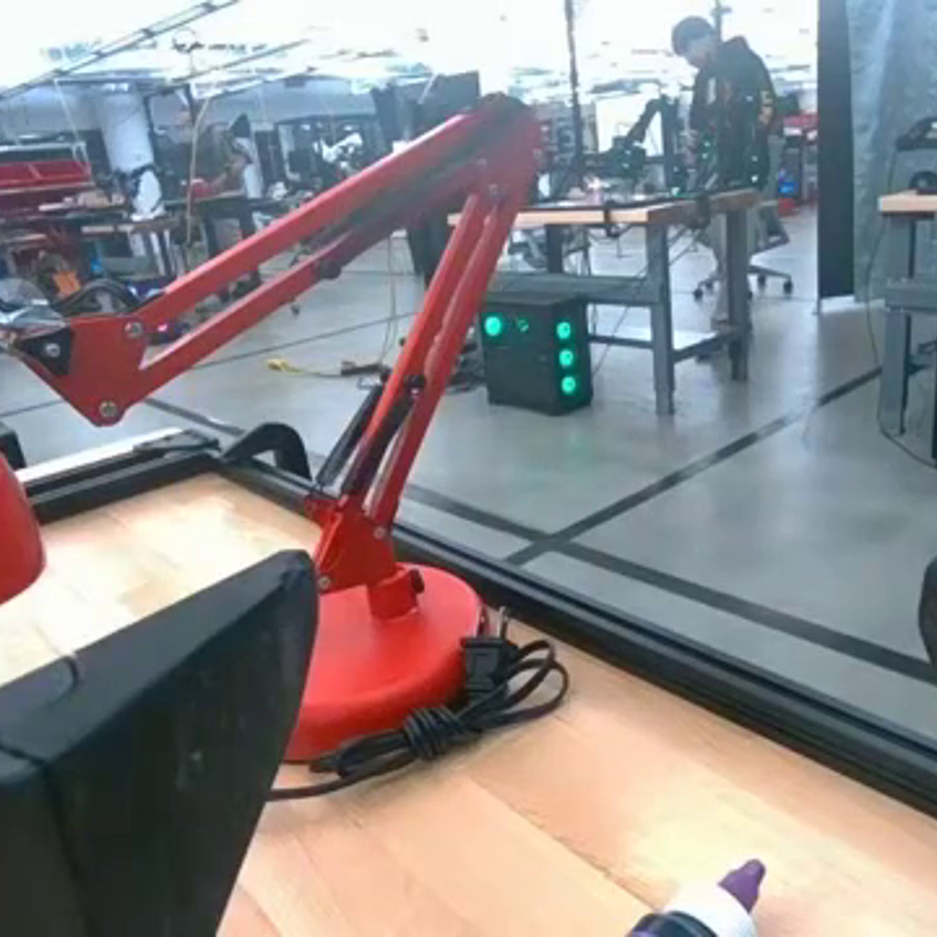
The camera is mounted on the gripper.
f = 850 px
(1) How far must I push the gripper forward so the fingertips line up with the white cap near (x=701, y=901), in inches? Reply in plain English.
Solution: In the gripper's forward direction, the gap from the tips to the white cap near (x=701, y=901) measures 3.7in.
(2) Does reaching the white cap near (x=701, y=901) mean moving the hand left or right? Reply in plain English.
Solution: Relative to my fingers, the white cap near (x=701, y=901) is on my right.
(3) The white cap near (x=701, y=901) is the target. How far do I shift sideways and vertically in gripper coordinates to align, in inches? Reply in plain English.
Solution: To line the gripper up with the white cap near (x=701, y=901) in its own frame, it should move 1.4in right and 6.1in down.
